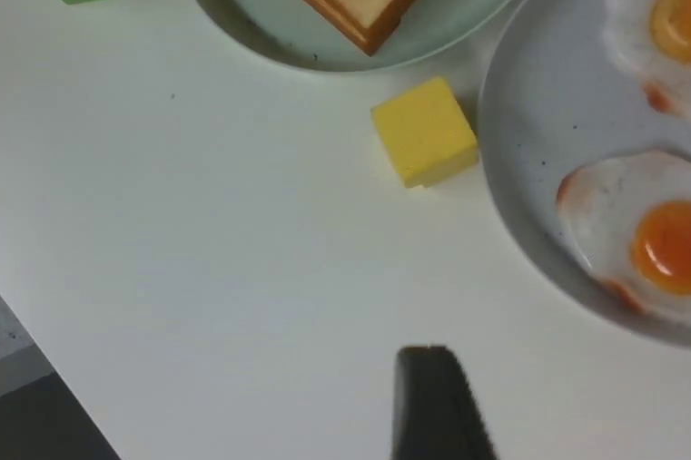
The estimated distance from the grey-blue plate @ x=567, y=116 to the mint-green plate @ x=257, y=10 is sixteen centimetres.
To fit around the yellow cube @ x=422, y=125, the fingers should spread four centimetres.
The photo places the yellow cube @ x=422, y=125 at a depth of thirty-five centimetres.
